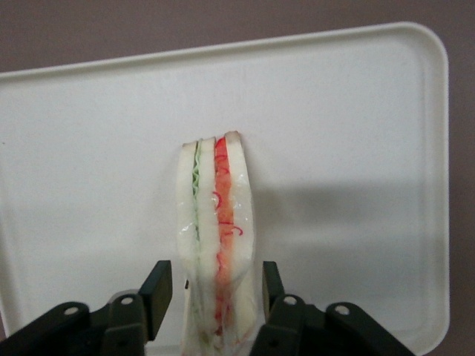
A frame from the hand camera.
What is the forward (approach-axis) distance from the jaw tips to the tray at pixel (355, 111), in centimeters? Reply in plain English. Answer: The tray at pixel (355, 111) lies ahead of the gripper tips, along the gripper axis, by 7.7 cm.
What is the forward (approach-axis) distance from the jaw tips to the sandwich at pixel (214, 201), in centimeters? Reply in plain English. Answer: The sandwich at pixel (214, 201) lies ahead of the gripper tips, along the gripper axis, by 2.5 cm.
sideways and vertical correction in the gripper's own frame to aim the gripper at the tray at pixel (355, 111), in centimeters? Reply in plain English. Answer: Aligning the claw with the tray at pixel (355, 111) in the tool frame takes 10.3 cm to the right and 9.6 cm up.
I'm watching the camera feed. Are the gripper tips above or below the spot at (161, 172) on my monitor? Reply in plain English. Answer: The gripper tips appear below the spot at (161, 172) in the picture.
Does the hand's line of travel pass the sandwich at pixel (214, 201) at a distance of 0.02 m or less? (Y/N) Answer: N
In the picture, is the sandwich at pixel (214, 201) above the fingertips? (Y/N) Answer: Y.
